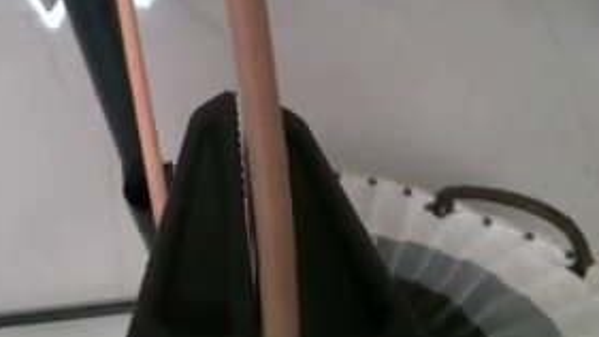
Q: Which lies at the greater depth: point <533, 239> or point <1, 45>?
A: Point <1, 45>
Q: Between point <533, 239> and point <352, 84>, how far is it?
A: 0.63 metres
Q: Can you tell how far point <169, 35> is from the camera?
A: 1.24 metres
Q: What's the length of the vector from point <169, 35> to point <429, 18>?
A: 0.49 metres
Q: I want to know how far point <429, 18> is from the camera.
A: 1.32 metres
